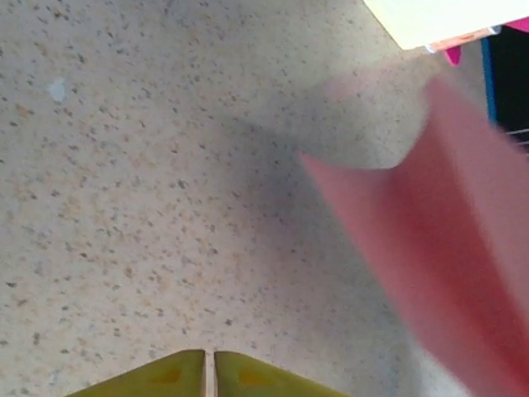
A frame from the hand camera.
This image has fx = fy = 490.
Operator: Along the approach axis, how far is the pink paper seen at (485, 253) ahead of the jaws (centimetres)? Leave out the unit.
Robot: 11.4
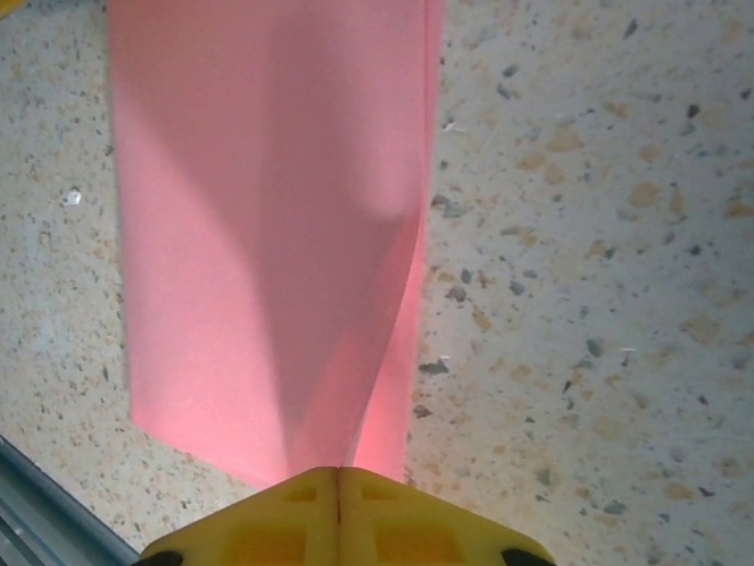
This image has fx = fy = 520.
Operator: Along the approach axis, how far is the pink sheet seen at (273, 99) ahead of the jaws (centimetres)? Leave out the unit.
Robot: 4.6
